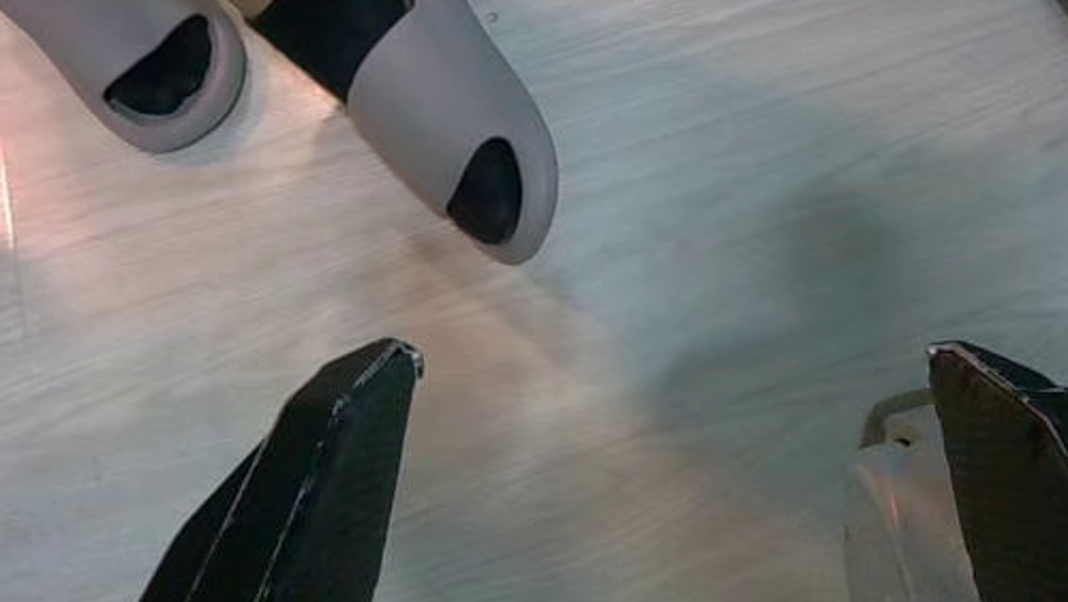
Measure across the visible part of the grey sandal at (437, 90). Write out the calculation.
Actual size ≈ 9.6 cm
Endpoints: (366, 136), (499, 52)
Apparent size = sqrt((499 - 366)^2 + (136 - 52)^2) = 157 px
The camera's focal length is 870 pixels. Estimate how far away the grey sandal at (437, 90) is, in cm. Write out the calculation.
Distance = focal length * actual size / apparent size = 870 * 9.6 / 157 = 53.2 cm
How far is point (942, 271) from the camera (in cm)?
59.0
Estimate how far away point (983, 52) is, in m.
0.650
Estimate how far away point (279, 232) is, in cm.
58.6
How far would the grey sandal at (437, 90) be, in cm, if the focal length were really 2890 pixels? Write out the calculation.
Distance = focal length * actual size / apparent size = 2890 * 9.6 / 157 = 176.7 cm
